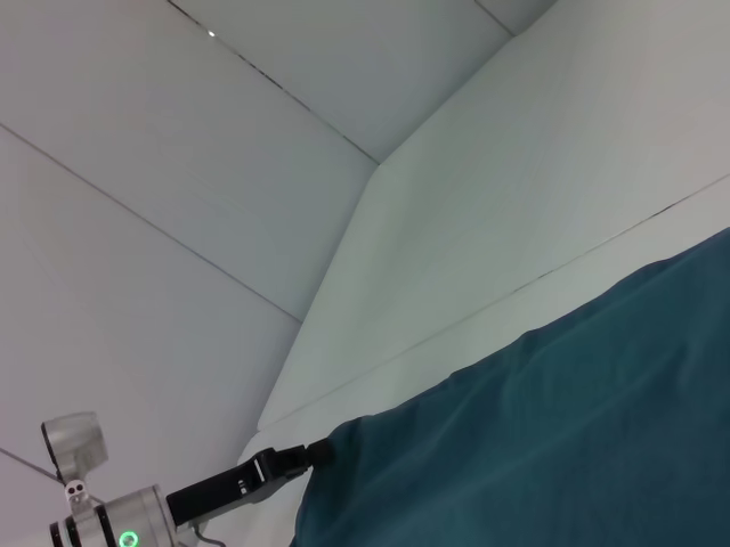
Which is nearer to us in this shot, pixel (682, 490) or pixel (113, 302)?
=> pixel (682, 490)
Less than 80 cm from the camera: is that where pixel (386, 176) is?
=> no
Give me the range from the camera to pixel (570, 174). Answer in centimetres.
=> about 62.5 cm
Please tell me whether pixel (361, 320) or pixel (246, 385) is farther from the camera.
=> pixel (246, 385)
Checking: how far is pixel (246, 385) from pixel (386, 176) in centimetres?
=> about 45.6 cm
